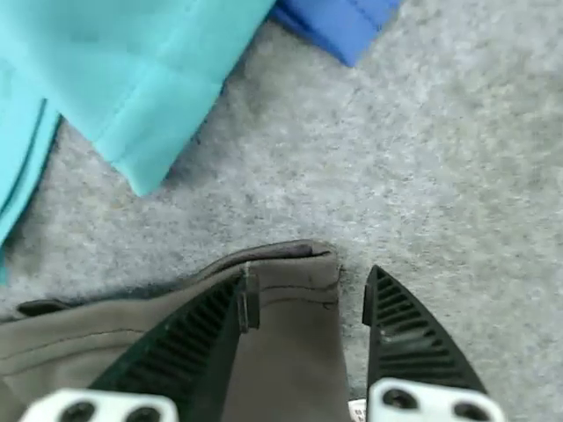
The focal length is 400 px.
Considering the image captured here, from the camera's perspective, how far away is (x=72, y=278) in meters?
0.148

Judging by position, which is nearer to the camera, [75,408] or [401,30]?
[75,408]

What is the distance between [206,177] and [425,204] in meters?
0.070

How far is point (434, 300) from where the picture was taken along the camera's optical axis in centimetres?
14.4

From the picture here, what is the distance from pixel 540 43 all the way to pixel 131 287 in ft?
0.489

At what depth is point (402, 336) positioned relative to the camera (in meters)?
0.094

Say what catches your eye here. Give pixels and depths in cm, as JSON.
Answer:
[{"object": "blue shirt", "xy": [339, 21], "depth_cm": 10.5}, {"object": "teal shirt", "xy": [133, 79], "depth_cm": 9.8}]

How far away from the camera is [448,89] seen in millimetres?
112

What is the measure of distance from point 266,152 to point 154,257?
5.6 centimetres

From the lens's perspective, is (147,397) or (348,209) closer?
(147,397)

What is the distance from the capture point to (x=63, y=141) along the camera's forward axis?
121 mm

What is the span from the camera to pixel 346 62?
11.1cm

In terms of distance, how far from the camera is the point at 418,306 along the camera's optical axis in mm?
104

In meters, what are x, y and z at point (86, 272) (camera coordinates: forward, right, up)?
(0.146, -0.068, -0.023)

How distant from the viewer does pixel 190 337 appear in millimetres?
97

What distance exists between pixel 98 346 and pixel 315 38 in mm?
124

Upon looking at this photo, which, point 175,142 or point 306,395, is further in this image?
point 306,395

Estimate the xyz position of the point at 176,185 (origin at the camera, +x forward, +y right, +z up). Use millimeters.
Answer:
(128, -31, 7)
